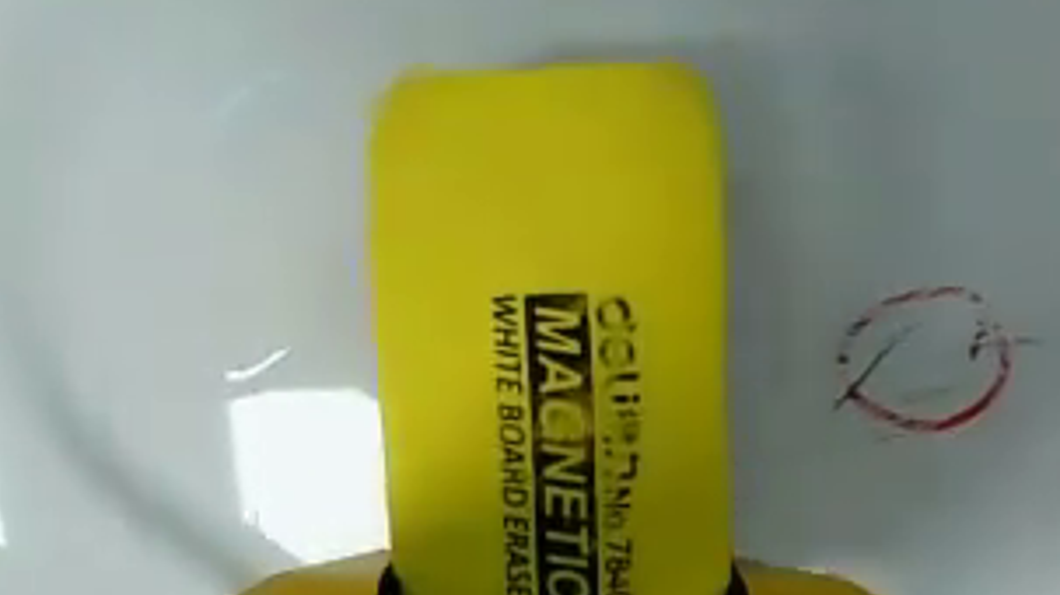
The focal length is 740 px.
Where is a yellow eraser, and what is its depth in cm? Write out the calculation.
Position in the image: (540, 197)
Opposite edges: (385, 431), (724, 418)
Size in the image = √((724 - 385)² + (431 - 418)²) = 339 px
Real size ≈ 4.3 cm
Depth = focal length × real size / size in the image = 740 × 4.3 / 339 = 9.4 cm
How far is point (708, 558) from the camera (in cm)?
8.9
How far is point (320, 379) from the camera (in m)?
0.134
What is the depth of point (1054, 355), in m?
0.123
